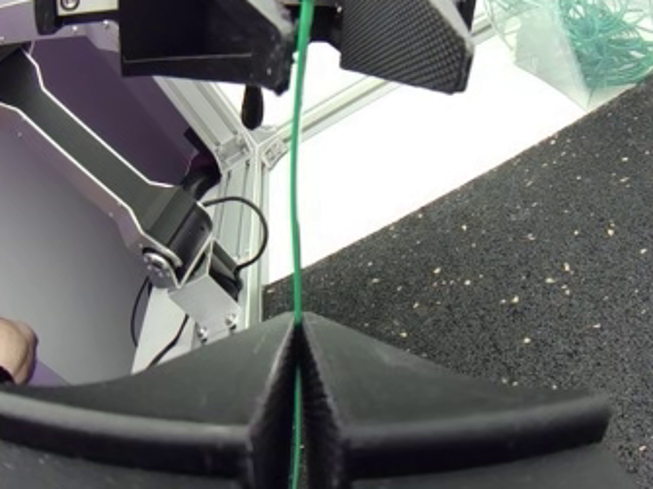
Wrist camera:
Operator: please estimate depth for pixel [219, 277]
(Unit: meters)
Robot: 0.468 meters
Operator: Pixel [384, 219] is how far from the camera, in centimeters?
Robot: 49.9 centimeters
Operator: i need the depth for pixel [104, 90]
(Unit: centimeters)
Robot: 235.9 centimeters
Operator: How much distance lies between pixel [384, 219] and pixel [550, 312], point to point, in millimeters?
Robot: 237 millimeters
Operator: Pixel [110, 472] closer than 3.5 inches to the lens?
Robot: yes
